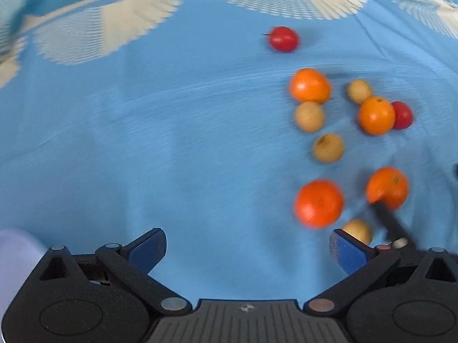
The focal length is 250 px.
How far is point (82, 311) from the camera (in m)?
0.05
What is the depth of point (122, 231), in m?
0.18
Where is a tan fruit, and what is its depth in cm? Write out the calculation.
Pixel: (309, 116)
Opposite edges: (309, 101), (309, 132)
Apparent size = 132 - 101 = 31 px
Real size ≈ 2.7 cm
Depth = focal length × real size / apparent size = 250 × 2.7 / 31 = 21.8 cm
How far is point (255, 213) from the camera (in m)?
0.19
